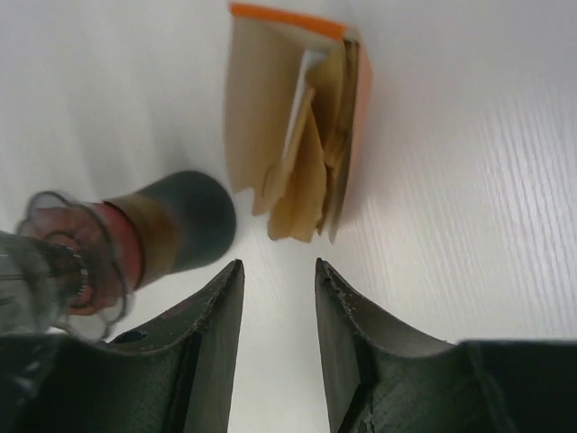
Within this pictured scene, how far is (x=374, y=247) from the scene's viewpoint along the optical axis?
27.6 cm

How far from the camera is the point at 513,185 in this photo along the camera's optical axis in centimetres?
23.0

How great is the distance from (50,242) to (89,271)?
2.6cm

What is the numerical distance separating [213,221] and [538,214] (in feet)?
0.787

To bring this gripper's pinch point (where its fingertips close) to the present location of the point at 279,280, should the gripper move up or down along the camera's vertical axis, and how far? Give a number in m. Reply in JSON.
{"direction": "down", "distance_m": 0.034}

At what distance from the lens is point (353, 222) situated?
0.911 ft

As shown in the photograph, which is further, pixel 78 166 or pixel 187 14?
pixel 78 166

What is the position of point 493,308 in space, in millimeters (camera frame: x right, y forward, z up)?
(148, 252, -64)

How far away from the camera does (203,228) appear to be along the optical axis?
292 millimetres

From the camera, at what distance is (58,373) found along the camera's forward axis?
3.1cm

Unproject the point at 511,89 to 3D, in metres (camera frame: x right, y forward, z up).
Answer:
(0.140, 0.219, 0.081)

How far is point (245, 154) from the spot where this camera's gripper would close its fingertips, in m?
0.079

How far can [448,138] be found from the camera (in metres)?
0.238

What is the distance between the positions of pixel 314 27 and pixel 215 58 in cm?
19.0

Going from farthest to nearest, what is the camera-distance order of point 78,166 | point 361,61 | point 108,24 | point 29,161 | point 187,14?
point 29,161
point 78,166
point 108,24
point 187,14
point 361,61

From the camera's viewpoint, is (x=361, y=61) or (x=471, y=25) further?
(x=471, y=25)

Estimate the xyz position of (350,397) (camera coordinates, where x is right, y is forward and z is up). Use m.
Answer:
(0.013, 0.073, -0.037)

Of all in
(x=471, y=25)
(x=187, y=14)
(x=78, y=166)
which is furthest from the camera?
(x=78, y=166)

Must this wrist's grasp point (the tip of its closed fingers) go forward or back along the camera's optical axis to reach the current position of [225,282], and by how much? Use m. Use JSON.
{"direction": "back", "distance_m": 0.036}

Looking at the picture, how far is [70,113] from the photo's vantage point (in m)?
0.369

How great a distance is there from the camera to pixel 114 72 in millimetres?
335

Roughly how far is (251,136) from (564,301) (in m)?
0.232

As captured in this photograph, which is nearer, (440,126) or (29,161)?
(440,126)

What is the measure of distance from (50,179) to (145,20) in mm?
219

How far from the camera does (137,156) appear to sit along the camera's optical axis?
0.347 m

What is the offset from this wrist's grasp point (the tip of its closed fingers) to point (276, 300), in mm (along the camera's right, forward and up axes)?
(-7, 173, -54)

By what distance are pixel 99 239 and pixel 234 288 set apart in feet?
0.376
